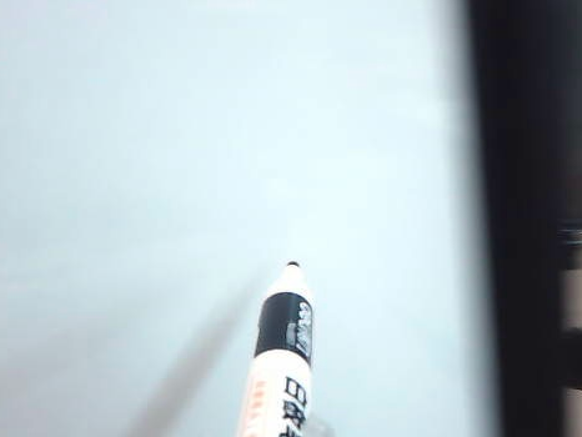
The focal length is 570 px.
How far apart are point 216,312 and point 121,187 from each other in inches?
2.35

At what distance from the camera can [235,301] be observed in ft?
0.73

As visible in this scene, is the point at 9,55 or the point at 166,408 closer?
the point at 9,55

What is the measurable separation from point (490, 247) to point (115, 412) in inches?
6.48

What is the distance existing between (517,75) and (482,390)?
0.420 ft

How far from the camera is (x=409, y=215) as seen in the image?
0.702 feet

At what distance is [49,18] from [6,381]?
0.14 metres

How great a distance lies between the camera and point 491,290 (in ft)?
0.71

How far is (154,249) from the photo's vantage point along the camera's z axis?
21.5 cm

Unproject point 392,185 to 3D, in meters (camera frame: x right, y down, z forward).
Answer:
(0.038, -0.012, 0.210)

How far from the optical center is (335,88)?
200mm

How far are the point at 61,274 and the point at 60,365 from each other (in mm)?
40

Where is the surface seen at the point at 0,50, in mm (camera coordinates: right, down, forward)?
(-95, -55, 193)

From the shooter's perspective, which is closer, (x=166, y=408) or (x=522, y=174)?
(x=522, y=174)

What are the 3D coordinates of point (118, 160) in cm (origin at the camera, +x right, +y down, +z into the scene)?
(-6.1, -2.0, 20.5)

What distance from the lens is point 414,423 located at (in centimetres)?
24.2

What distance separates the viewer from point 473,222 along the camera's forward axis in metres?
0.21

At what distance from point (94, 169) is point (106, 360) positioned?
7.8 cm

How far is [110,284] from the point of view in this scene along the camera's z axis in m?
0.22

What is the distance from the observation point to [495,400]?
0.23 meters
